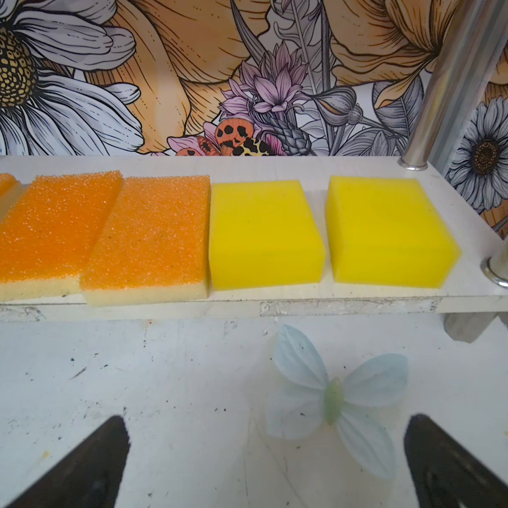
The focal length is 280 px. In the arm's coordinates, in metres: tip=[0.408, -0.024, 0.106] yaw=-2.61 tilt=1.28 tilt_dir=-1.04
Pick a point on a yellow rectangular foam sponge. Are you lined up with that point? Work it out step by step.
Yellow rectangular foam sponge: pixel (391, 242)
Spot straight below the gripper: (268, 498)
Gap right in the image ≈ 0.075 m
Gap up in the image ≈ 0.104 m
Image right, in the arm's axes = (cos(yaw), sin(yaw)) = (cos(-2.61), sin(-2.61)) = (-0.862, -0.507)
Image up, in the arm's axes = (-sin(yaw), cos(yaw)) = (0.507, -0.862)
Move = gap right * image right + gap up * image up = 0.075 * (-0.862, -0.507) + 0.104 * (0.507, -0.862) = (-0.012, -0.128) m
Target = tip + move = (0.408, -0.024) + (-0.012, -0.128) = (0.396, -0.152) m
Length of the move = sqrt((-0.012)^2 + (-0.128)^2) = 0.129 m
Lined up (within 0.02 m)? 0.129 >= 0.02, so no
